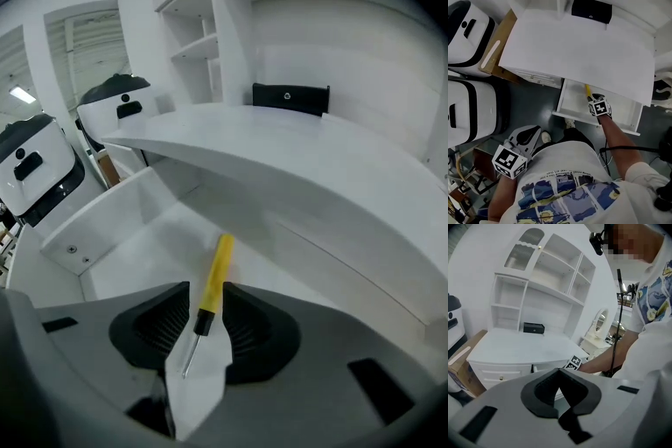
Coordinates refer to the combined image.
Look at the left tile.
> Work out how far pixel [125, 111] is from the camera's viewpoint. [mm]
517 mm
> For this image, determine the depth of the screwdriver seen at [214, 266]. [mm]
146 mm
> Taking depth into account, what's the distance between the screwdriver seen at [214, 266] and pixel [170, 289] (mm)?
71 mm
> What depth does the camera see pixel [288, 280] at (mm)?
142 mm
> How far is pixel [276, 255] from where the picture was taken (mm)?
162 mm
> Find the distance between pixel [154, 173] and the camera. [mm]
181 mm
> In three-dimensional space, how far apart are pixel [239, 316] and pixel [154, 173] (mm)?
210 mm
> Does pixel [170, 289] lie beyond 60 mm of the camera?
yes
